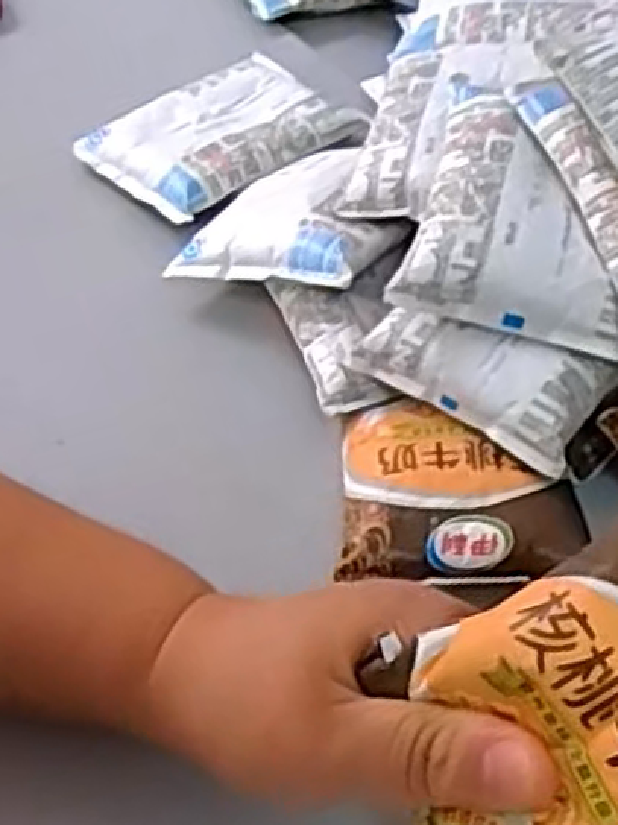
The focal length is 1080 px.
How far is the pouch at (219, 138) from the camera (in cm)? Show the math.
Endpoints: (73, 149), (367, 119)
Physical size ≈ 15.6 cm
Size in the image = √((367 − 73)² + (149 − 119)²) = 296 px
Distance = focal length × physical size ÷ size in the image = 1080 × 15.6 ÷ 296 = 56.9 cm
